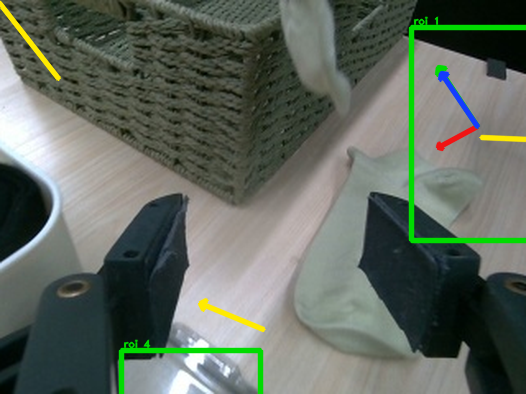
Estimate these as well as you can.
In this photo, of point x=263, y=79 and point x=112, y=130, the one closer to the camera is point x=263, y=79.
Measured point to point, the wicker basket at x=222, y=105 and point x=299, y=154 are 10.7 cm apart.
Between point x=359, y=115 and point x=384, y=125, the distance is 2.4 cm.
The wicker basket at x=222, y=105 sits 19.5 cm from the camera.
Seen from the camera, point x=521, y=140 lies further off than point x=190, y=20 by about 16.7 cm.
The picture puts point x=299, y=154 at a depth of 28.7 cm.
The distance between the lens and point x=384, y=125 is 32.9 cm.
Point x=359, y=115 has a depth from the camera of 33.5 cm.
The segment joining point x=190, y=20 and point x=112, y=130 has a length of 13.5 cm.
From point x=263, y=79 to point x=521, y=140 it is 28.1 cm.
